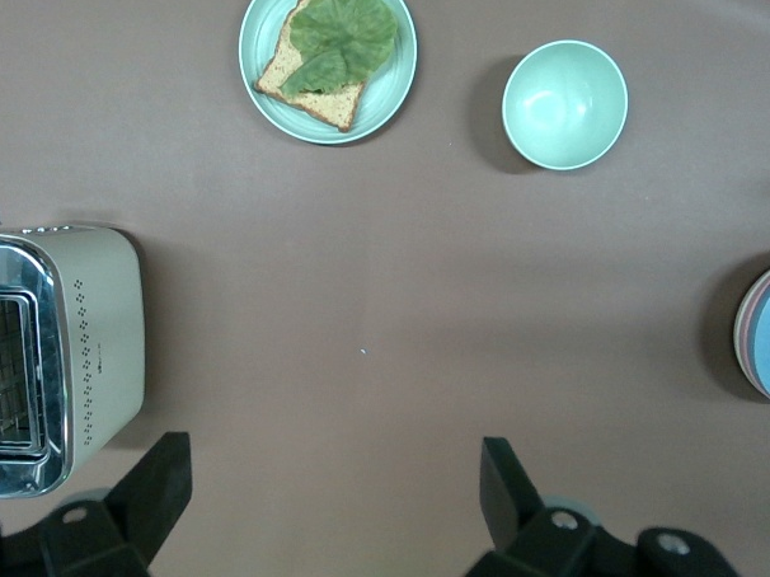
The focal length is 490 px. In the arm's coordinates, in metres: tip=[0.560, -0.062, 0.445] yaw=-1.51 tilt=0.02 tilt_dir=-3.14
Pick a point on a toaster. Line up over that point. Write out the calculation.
Toaster: at (47, 355)
Where the gripper would land: (359, 287)
Error right in the picture ≈ -0.278 m
Error up in the picture ≈ -0.032 m
Picture right, in the arm's axes = (cos(yaw), sin(yaw)) = (cos(-1.51), sin(-1.51)) = (0.061, -0.998)
Picture up, in the arm's axes = (-sin(yaw), cos(yaw)) = (0.998, 0.061)
Move = error right * picture right + error up * picture up = -0.278 * (0.061, -0.998) + (-0.032) * (0.998, 0.061) = (-0.049, 0.275) m
New position = tip + move = (0.560, -0.062) + (-0.049, 0.275) = (0.511, 0.213) m
Length of the move = sqrt((-0.049)^2 + 0.275^2) = 0.279 m
Lined up before the move (within 0.02 m)? 0.279 >= 0.02, so no
